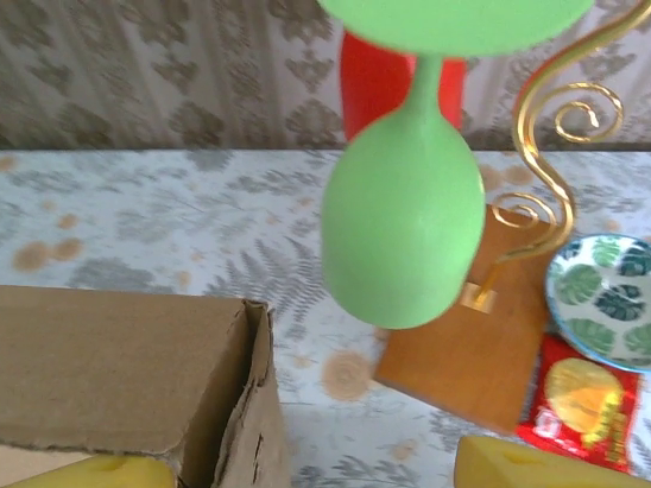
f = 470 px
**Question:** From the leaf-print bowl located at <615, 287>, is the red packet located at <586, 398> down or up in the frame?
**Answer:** down

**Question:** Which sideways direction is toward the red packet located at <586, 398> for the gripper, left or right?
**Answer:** right

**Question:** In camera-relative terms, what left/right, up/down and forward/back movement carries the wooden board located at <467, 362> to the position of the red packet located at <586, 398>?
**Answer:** right 0.087 metres; down 0.025 metres; back 0.025 metres

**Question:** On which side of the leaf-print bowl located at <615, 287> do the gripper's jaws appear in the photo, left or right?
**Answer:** left

